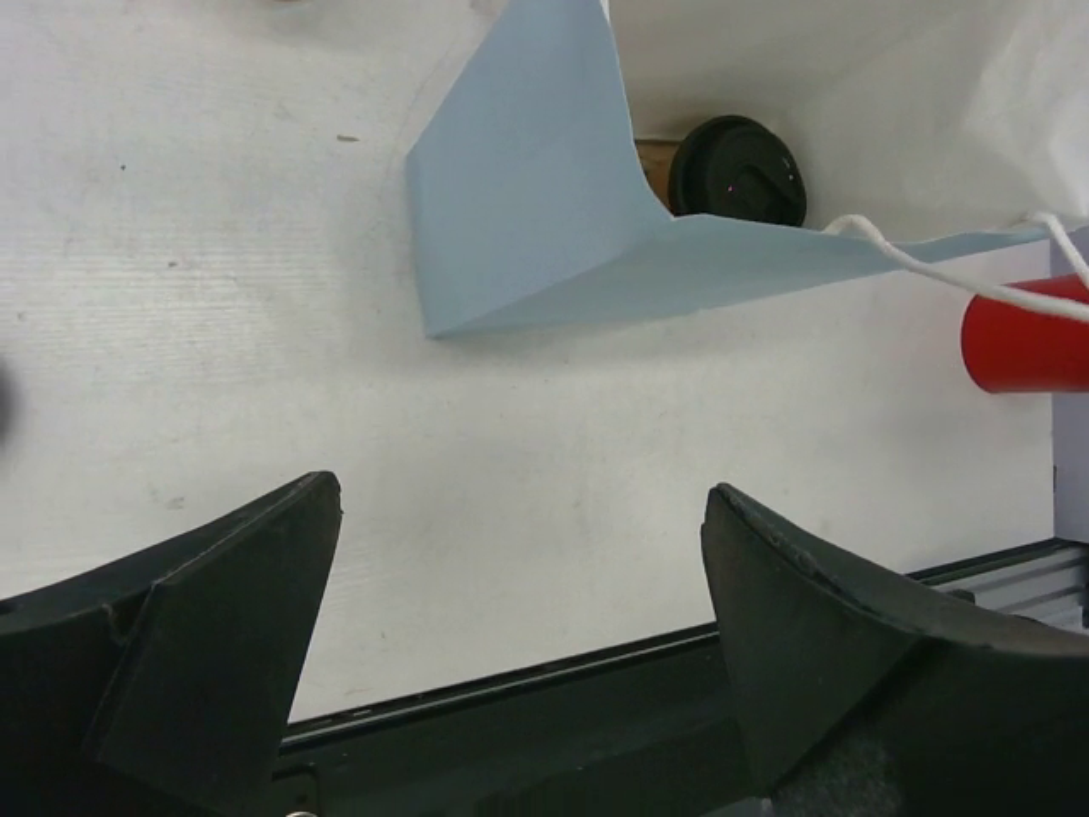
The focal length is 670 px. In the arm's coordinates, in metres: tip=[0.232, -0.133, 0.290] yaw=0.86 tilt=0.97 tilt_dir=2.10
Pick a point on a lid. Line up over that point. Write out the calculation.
Lid: pixel (735, 171)
Going straight down, the gripper lands at: (339, 445)
Gap right in the image ≈ 0.189 m
Gap up in the image ≈ 0.153 m
Image right, in the arm's axes = (cos(yaw), sin(yaw)) = (cos(0.86), sin(0.86)) = (0.652, 0.758)
Image up, in the arm's axes = (-sin(yaw), cos(yaw)) = (-0.758, 0.652)
Move = gap right * image right + gap up * image up = 0.189 * (0.652, 0.758) + 0.153 * (-0.758, 0.652) = (0.007, 0.243) m
Target = tip + move = (0.232, -0.133) + (0.007, 0.243) = (0.239, 0.110) m
Length of the move = sqrt(0.007^2 + 0.243^2) = 0.243 m
Lined up before the move (within 0.02 m)? 0.243 >= 0.02, so no
